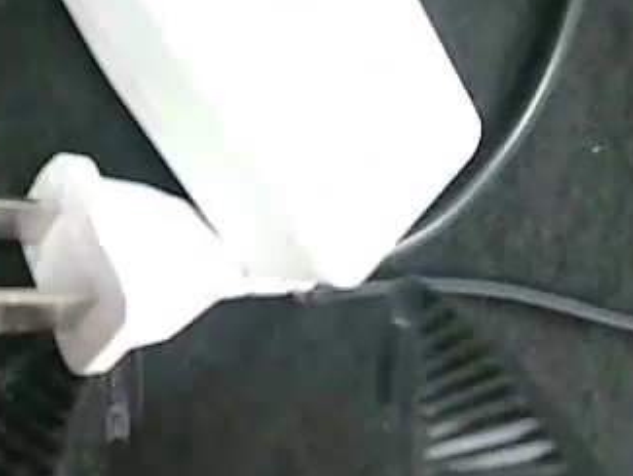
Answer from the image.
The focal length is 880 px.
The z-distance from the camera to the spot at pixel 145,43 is 3.6 inches.
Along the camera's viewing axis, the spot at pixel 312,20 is 3.7 inches out.
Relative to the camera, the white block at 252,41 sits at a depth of 3.6 inches.
